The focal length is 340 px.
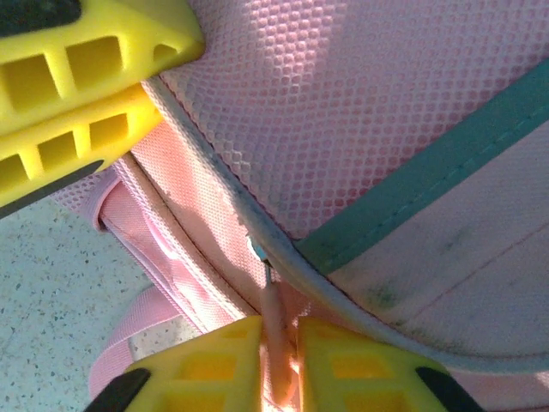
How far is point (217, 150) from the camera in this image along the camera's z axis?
75mm

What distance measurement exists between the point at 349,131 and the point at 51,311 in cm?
22.2

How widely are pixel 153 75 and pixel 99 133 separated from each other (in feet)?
0.06

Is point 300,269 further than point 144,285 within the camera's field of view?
No

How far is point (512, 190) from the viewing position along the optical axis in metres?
0.07

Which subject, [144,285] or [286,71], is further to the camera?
[144,285]

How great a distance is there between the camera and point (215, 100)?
0.08m

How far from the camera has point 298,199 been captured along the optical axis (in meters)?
0.07

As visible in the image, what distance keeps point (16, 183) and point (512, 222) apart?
0.10m

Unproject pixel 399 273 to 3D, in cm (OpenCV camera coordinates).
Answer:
(2.6, 1.4, 7.1)

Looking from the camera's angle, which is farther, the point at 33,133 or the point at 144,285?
the point at 144,285

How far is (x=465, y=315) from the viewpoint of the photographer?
7.6 centimetres

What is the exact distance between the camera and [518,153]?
63 millimetres

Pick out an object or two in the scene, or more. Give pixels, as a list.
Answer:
- slider (258, 251)

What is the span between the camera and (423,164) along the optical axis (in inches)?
2.56

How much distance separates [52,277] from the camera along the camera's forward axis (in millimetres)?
212

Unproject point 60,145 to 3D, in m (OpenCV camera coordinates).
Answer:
(-0.046, -0.014, 0.071)

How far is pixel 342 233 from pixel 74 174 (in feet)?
0.21
